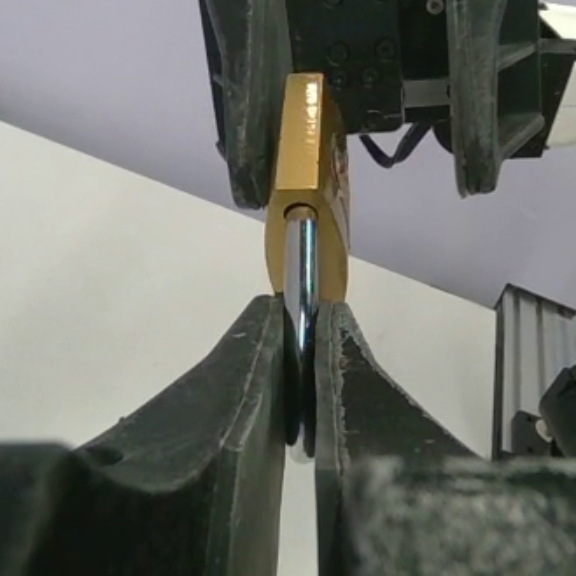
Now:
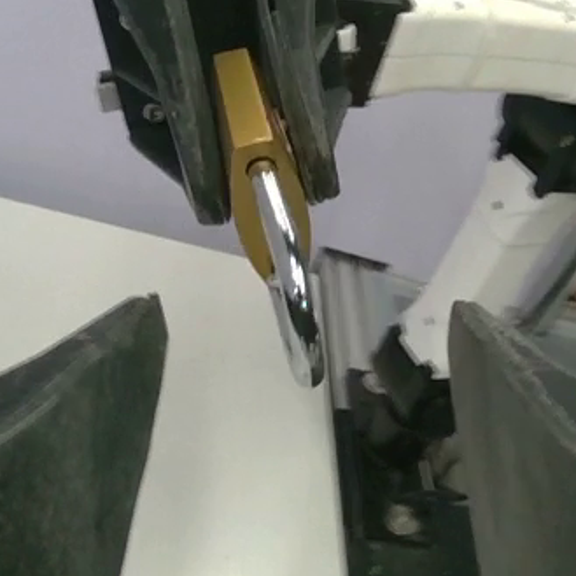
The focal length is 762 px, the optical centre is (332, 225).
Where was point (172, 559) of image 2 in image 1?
hidden
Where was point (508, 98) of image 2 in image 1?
out of view
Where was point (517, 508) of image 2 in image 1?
on the gripper
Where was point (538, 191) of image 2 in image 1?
out of view
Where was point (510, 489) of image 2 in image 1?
on the gripper
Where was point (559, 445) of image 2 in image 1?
on the gripper
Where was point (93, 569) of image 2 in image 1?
on the gripper
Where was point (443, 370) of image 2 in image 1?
out of view
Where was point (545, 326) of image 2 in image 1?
out of view
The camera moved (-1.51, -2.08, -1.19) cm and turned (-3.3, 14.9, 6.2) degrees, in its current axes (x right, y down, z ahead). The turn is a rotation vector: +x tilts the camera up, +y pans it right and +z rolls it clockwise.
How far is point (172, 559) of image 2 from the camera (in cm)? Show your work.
Same point in image 1: hidden, so can't triangulate
Depth by eye ~ 57.5 cm
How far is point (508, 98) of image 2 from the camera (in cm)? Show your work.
Same point in image 1: out of view, so can't triangulate
Depth by eye ~ 53.5 cm
